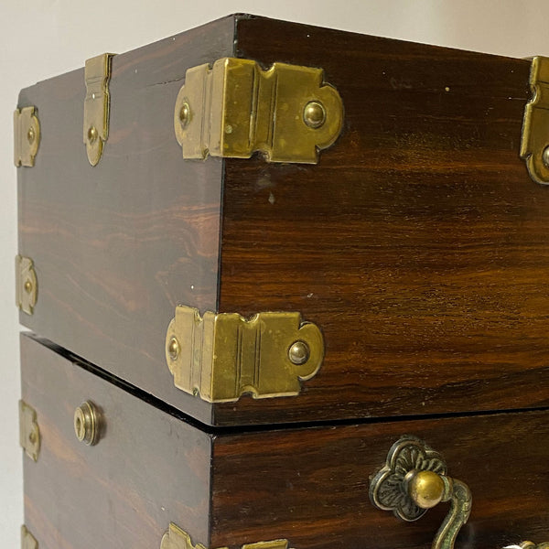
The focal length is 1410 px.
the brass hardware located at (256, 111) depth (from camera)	53cm
